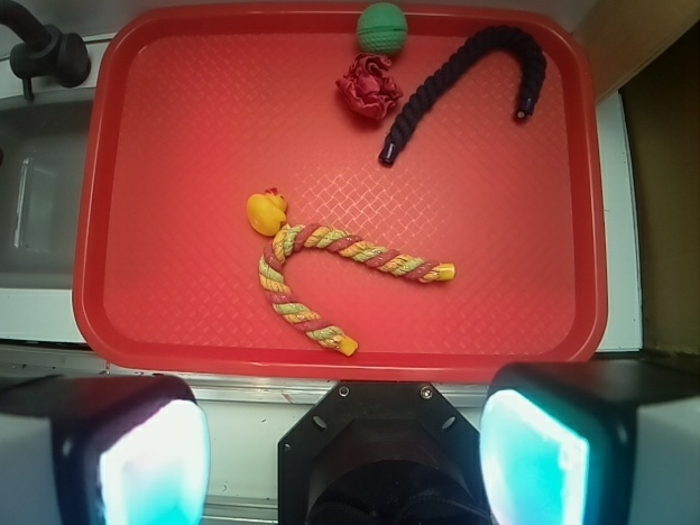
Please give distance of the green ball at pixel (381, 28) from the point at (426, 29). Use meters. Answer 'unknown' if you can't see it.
0.047 meters.
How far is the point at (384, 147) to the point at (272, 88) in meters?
0.109 meters.
